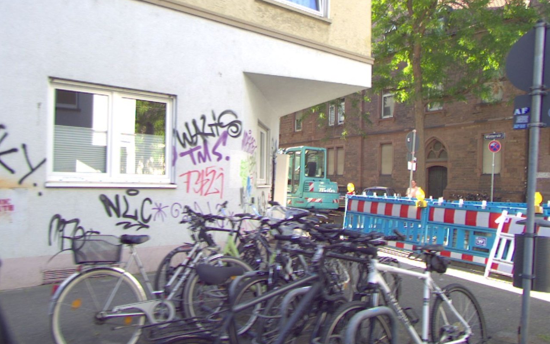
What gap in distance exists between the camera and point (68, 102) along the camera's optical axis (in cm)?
979

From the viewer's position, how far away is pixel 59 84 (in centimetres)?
549

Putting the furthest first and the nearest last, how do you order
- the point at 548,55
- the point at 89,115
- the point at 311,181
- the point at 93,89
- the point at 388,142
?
the point at 388,142 → the point at 311,181 → the point at 89,115 → the point at 93,89 → the point at 548,55

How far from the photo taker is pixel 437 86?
18.6 meters

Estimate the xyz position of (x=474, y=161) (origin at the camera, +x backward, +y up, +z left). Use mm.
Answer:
(-23417, 527, -10408)

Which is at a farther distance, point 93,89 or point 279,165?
point 279,165

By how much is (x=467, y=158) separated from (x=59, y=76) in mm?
22547

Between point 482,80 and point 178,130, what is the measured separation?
11.6 metres

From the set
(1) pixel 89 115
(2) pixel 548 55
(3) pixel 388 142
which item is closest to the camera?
(2) pixel 548 55

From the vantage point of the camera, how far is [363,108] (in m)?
29.9

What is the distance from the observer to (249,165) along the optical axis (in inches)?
332

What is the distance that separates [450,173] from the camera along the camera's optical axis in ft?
80.5

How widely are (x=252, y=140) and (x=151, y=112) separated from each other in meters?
4.06

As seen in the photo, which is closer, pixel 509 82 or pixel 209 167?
pixel 509 82

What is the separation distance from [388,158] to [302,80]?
2068 centimetres

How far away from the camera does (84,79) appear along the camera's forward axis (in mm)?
5636

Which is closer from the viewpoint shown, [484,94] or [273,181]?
[273,181]

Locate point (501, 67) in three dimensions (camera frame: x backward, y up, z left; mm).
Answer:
(-4334, 969, -2167)

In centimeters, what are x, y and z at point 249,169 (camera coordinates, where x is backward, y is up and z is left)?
(-838, 5, 52)

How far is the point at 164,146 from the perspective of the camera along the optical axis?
6.48 meters

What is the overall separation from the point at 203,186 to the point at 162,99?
4.82 feet

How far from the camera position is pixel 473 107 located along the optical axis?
23.5 m

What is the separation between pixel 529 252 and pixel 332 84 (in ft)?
19.5
